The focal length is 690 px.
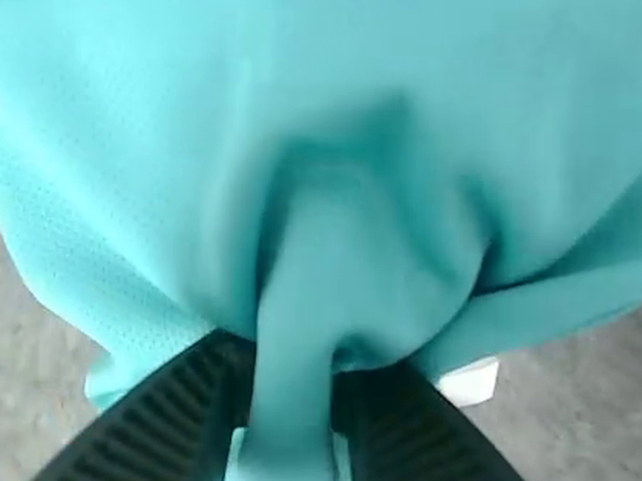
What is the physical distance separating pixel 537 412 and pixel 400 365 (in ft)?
0.392

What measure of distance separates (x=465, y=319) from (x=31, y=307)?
0.155m

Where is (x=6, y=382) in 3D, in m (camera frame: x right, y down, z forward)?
(-0.105, 0.047, 0.235)

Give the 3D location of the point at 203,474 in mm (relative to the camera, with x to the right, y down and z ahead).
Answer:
(-16, 32, 96)

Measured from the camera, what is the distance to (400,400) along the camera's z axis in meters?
0.110

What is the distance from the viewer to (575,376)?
215 millimetres

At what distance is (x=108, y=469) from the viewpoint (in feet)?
0.302

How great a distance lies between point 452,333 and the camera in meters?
0.126

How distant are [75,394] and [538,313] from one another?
16.8cm

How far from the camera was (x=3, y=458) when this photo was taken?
246mm

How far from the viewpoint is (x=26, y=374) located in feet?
0.766

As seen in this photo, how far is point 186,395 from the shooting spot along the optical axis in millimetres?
108

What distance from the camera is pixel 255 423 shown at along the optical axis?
0.397ft

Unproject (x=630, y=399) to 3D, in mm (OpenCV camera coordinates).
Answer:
(97, 50, 216)

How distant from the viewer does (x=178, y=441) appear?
0.099 m
